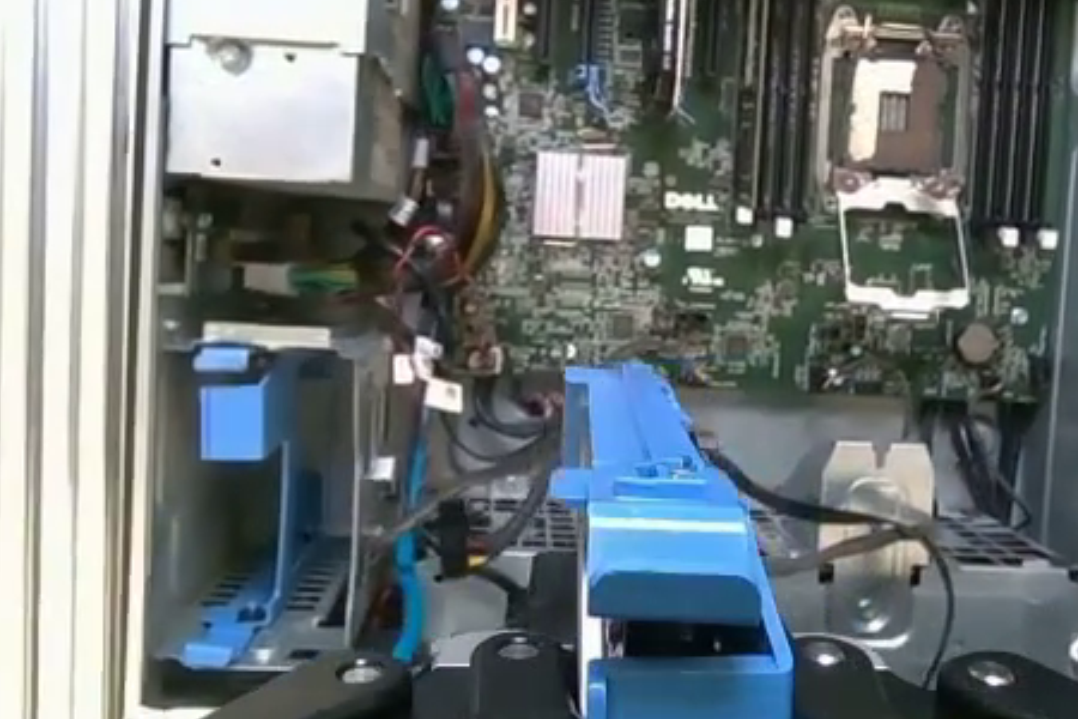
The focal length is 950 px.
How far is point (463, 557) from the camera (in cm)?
40.4
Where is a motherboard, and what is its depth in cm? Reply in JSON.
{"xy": [760, 49], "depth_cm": 47.6}
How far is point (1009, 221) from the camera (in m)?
0.486
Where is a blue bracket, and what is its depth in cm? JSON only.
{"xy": [674, 557], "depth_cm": 10.9}
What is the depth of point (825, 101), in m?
0.481
